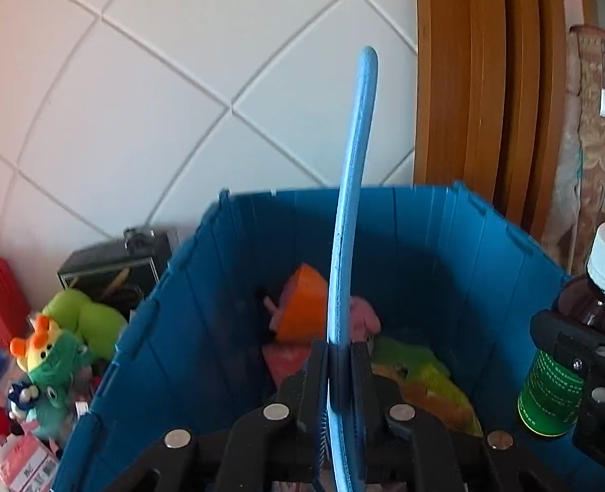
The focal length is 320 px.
<question>Which is closer: the spot at pixel (565, 341), the spot at pixel (80, 384)? Use a full sentence.</question>
<answer>For the spot at pixel (565, 341) versus the spot at pixel (80, 384), closer to the camera is the spot at pixel (565, 341).</answer>
<question>Which of the spot at pixel (340, 113) and the spot at pixel (171, 271) is the camera farther from? Use a full sentence.</question>
<answer>Ranking the spot at pixel (340, 113) and the spot at pixel (171, 271) by depth, the farther comes out as the spot at pixel (340, 113).</answer>
<question>is the spot at pixel (437, 400) nearer to camera compared to the spot at pixel (449, 324)</question>
<answer>yes</answer>
<question>Distance, the spot at pixel (80, 384) to the spot at pixel (565, 341)? Use a full sentence.</question>
<answer>Going straight from the spot at pixel (80, 384) to the spot at pixel (565, 341) covers 629 mm.</answer>
<question>Depth to the spot at pixel (343, 80), please. Use a full sentence.</question>
<answer>In this image, the depth of the spot at pixel (343, 80) is roughly 670 mm.</answer>
<question>Find the distance between the spot at pixel (343, 80) and the spot at pixel (437, 400). Use a full sentence.</question>
<answer>The distance from the spot at pixel (343, 80) to the spot at pixel (437, 400) is 673 mm.</answer>
<question>Estimate, in the real 3D scene, the distance from the spot at pixel (340, 113) to the spot at pixel (171, 271). Use a full sentence.</question>
<answer>The distance of the spot at pixel (340, 113) from the spot at pixel (171, 271) is about 579 mm.</answer>
